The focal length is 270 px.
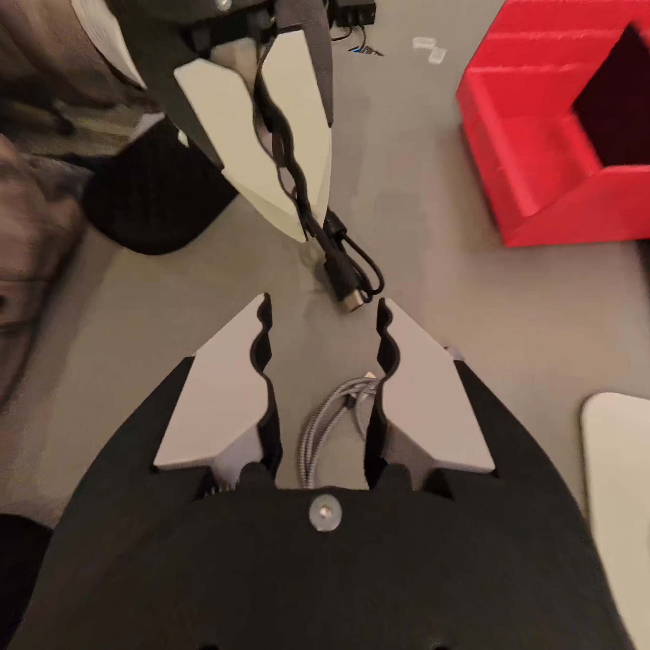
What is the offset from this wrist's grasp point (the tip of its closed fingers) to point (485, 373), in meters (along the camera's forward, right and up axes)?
(0.088, 0.141, -0.058)

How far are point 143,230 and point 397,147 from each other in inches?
11.59

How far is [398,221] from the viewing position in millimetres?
292

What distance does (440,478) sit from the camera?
61 mm

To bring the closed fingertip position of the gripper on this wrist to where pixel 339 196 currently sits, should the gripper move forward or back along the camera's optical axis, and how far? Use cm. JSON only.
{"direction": "forward", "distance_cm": 14.8}

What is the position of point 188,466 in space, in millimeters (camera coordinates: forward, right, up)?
(61, -30, -32)

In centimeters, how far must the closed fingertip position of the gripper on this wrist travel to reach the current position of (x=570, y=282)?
27.4

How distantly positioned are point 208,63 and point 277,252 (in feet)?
0.523

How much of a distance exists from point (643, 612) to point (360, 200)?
1.291ft

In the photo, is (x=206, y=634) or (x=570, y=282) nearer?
(x=206, y=634)

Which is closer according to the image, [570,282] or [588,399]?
[588,399]

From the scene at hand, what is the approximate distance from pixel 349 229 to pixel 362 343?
0.409 ft

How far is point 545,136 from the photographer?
1.096 feet

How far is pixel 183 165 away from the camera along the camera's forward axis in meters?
0.285

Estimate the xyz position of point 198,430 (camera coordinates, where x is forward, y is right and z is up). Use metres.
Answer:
(0.068, -0.031, -0.026)

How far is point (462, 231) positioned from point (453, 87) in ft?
0.765

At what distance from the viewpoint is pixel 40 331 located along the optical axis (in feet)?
0.789

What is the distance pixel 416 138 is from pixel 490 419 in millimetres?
369

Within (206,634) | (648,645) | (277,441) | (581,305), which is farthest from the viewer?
(581,305)

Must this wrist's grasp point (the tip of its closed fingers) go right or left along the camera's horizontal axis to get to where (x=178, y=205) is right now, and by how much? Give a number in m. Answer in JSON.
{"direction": "left", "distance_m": 0.144}

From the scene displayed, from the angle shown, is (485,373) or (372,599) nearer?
(372,599)

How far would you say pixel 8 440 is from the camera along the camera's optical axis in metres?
0.211

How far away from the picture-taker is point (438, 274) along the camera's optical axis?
0.891ft

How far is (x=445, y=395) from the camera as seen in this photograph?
0.256 feet

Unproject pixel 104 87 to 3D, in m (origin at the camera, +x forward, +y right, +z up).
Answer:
(0.217, -0.176, 0.190)

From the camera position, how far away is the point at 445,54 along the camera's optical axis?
18.57 inches

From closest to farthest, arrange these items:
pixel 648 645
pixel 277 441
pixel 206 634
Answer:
pixel 206 634, pixel 277 441, pixel 648 645
